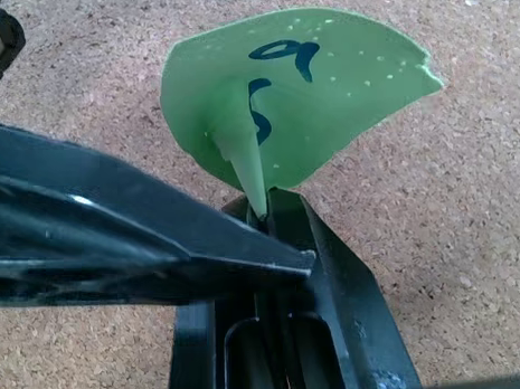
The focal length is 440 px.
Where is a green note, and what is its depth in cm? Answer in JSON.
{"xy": [298, 85], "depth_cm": 9.9}
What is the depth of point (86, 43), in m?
0.195
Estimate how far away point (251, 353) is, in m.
0.065
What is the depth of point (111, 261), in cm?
6.1
